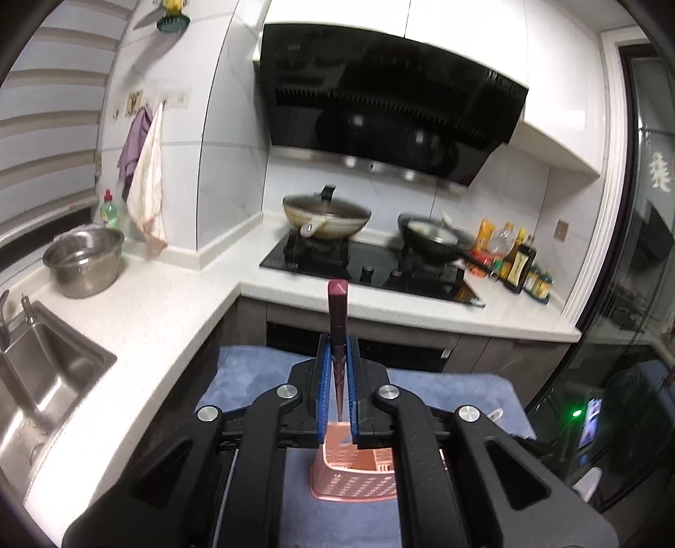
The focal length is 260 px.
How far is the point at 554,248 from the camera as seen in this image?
970 mm

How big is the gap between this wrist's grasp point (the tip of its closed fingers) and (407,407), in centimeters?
6.6

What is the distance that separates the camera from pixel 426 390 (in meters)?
0.502

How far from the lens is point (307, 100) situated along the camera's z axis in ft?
2.610

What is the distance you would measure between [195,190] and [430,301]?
2.468ft

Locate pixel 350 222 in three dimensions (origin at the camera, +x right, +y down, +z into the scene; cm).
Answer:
(3.9, -16.6, 83.0)

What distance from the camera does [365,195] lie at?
1.146 metres

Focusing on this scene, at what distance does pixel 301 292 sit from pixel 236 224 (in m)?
0.440

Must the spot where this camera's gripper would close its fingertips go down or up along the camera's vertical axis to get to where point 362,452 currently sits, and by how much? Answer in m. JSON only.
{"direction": "down", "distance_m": 0.204}

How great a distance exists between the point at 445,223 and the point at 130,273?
3.422 ft

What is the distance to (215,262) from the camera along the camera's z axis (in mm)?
738

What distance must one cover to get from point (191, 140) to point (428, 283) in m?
0.869

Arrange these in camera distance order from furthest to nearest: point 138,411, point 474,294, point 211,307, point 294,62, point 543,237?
point 543,237, point 474,294, point 294,62, point 211,307, point 138,411

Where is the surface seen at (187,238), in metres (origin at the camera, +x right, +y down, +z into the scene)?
(-0.429, -0.099, 0.643)

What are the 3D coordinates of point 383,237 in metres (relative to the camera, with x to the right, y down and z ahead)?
(0.212, -0.170, 1.200)

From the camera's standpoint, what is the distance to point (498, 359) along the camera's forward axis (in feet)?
2.539

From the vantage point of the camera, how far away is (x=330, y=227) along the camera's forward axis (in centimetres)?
81.7

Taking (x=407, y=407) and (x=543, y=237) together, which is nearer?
(x=407, y=407)

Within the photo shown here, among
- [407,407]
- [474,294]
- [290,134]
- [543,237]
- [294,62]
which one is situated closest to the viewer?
[407,407]

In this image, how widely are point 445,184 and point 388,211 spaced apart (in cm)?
29.5

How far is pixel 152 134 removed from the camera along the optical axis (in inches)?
19.36

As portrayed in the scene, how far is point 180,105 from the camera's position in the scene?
0.487 metres

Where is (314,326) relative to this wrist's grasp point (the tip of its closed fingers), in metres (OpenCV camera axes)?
(-0.069, 0.119, 0.605)

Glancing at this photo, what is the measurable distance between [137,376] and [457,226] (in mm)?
1326

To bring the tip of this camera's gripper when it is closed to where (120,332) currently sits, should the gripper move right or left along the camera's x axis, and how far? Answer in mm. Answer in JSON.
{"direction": "left", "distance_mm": 444}

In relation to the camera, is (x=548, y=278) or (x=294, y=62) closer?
(x=294, y=62)
